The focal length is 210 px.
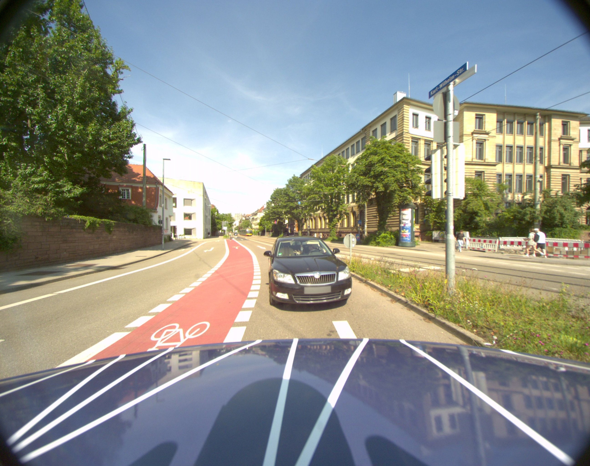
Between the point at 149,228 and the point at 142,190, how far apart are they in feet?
25.0

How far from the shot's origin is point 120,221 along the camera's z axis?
1767 centimetres

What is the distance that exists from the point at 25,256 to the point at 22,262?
24 centimetres

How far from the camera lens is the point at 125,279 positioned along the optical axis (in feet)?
26.6

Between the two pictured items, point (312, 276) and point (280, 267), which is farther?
point (280, 267)

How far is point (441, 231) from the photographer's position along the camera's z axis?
26.4m

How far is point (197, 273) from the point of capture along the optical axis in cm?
900

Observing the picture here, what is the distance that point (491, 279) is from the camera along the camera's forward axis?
7157 mm

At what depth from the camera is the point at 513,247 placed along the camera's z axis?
17.3 meters

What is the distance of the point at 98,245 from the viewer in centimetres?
1342

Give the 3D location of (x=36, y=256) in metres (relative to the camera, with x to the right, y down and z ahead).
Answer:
(-11.78, 0.94, 9.40)

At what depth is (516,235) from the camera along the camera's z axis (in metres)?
19.6

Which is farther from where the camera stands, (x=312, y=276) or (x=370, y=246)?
(x=370, y=246)

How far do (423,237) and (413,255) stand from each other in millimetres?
16989

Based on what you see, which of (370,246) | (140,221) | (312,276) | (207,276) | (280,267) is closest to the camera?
(312,276)

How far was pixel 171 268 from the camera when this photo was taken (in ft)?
34.6

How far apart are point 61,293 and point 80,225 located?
25.3 feet

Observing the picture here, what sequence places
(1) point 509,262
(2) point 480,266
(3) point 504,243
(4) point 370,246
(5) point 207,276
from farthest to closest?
(4) point 370,246 → (3) point 504,243 → (1) point 509,262 → (2) point 480,266 → (5) point 207,276

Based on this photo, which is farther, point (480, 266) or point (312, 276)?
point (480, 266)

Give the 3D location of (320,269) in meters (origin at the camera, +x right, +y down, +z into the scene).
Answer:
(0.50, 0.71, 4.29)

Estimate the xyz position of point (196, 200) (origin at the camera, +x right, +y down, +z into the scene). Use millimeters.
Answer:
(-23742, -8197, 49372)

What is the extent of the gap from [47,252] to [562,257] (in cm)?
2843

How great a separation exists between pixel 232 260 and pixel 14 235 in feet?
28.6
